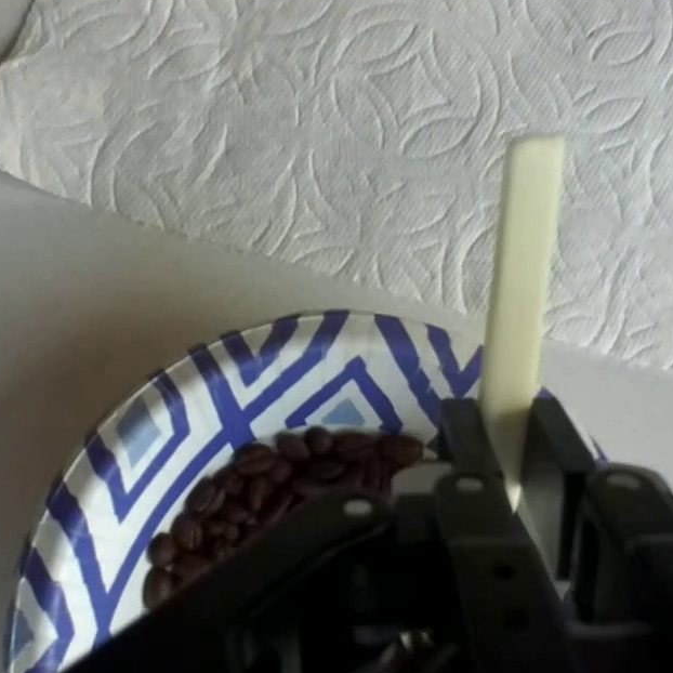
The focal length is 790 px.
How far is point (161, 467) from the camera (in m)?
0.198
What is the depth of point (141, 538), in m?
0.202
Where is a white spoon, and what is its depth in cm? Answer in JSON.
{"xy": [525, 261], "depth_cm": 15.3}
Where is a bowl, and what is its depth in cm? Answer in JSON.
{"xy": [184, 433], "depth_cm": 19.8}
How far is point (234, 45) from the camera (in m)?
0.239
